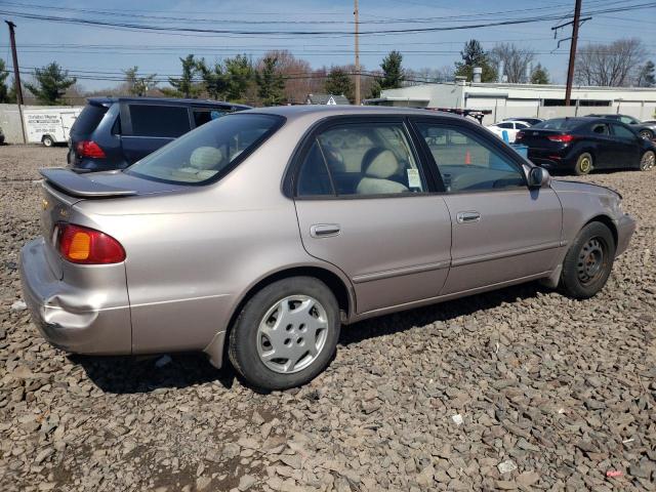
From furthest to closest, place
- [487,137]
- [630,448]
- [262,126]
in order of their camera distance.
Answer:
1. [487,137]
2. [262,126]
3. [630,448]

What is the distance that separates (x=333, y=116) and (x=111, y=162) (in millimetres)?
5634

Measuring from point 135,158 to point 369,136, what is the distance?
18.8 feet

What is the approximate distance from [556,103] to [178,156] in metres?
55.5

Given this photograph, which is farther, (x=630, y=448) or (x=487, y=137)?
(x=487, y=137)

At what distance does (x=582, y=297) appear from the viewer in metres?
4.62

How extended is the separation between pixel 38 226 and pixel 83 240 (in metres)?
5.03

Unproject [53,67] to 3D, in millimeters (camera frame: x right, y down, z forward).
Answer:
(-24264, -15828, 48125)

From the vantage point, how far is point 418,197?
3.50m

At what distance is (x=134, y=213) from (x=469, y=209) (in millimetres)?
2178

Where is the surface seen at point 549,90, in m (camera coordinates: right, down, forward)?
(21.14, -14.80, 51.81)

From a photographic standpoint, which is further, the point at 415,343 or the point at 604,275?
the point at 604,275

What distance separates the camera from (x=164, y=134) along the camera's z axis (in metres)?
8.67

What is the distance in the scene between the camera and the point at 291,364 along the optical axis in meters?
3.12

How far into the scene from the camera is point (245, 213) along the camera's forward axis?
2.83 metres

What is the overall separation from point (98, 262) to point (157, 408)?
0.96 m

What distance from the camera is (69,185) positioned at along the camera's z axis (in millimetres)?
2775

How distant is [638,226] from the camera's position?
24.5 feet

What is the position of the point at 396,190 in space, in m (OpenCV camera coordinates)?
(0.44, -0.36, 3.48)

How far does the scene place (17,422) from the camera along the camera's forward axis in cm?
283

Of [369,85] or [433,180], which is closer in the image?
[433,180]

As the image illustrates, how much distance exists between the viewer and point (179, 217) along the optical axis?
8.73ft

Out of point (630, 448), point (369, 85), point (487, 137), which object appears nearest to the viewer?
point (630, 448)
